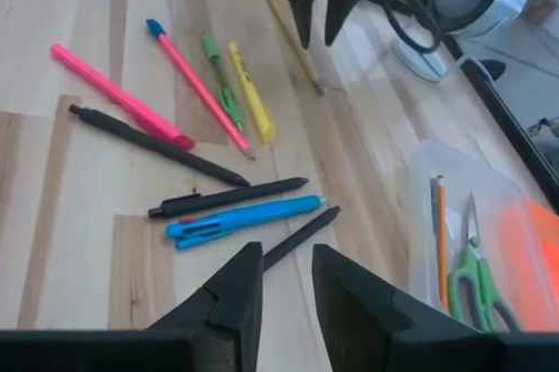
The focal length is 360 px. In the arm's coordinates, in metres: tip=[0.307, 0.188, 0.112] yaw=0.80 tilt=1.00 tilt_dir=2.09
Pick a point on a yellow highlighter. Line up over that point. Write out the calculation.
Yellow highlighter: pixel (252, 94)
Spot straight below the gripper: (180, 341)
Gap right in the picture ≈ 0.045 m
Gap up in the picture ≈ 0.231 m
Picture right, in the arm's axes = (cos(yaw), sin(yaw)) = (cos(0.80), sin(0.80)) = (0.697, 0.717)
Picture up, in the arm's axes = (-sin(yaw), cos(yaw)) = (-0.717, 0.697)
Move = gap right × picture right + gap up × picture up = 0.045 × (0.697, 0.717) + 0.231 × (-0.717, 0.697) = (-0.134, 0.193) m
New position = tip + move = (0.307, 0.188) + (-0.134, 0.193) = (0.173, 0.381) m
Distance to move = √((-0.134)² + 0.193²) = 0.235 m
Lined up already (within 0.02 m)? 0.235 ≥ 0.02, so no
